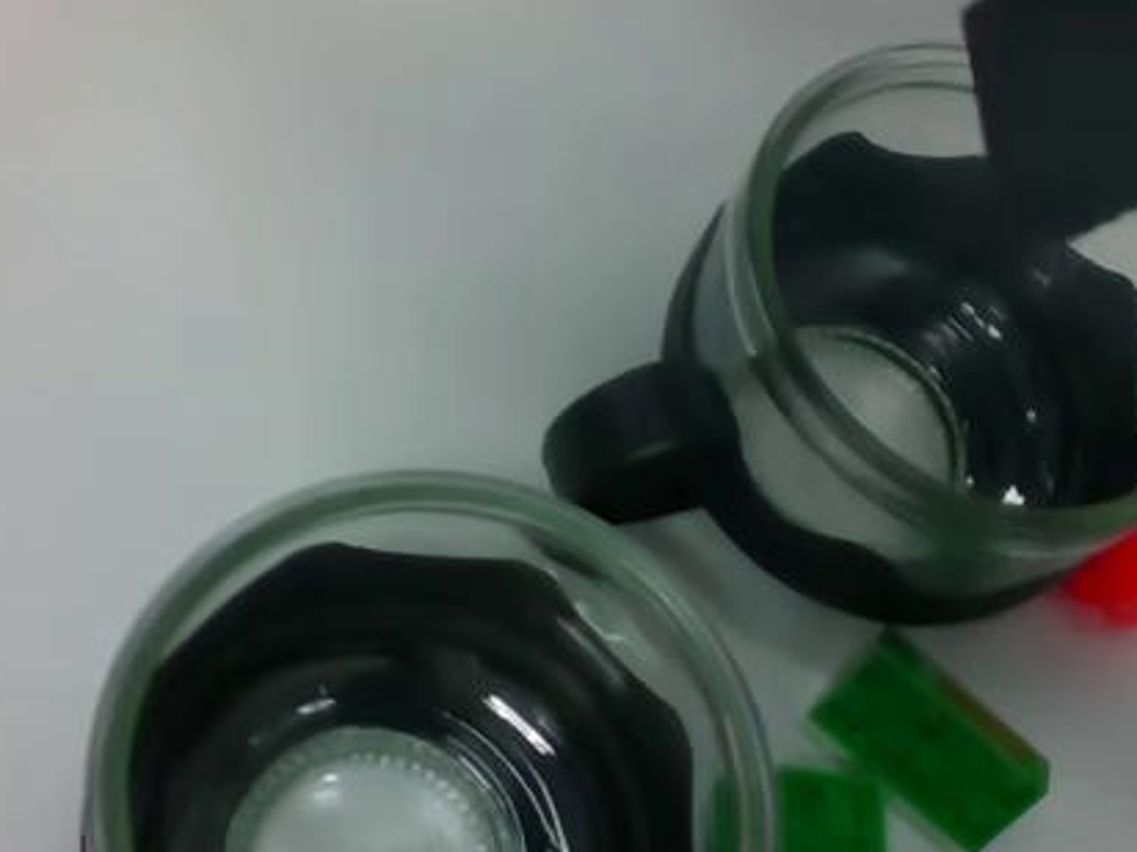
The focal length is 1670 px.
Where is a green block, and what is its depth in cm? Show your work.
Location: (901, 715)
Endpoints: (848, 675), (1020, 818)
Apparent size = sqrt((1020 - 848)**2 + (818 - 675)**2) = 224 px
Physical size ~ 3.2 cm
Distance from the camera = focal length * physical size / apparent size = 1670 * 3.2 / 224 = 23.9 cm
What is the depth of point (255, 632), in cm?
20.5
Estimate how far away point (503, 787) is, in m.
0.23
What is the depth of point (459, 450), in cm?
24.9
